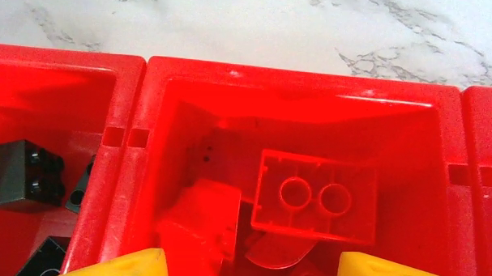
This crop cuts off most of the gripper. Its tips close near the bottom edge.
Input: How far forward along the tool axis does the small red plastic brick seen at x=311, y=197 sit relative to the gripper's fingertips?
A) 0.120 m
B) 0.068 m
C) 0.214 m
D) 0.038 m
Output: D
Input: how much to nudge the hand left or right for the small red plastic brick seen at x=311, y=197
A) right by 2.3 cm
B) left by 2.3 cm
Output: A
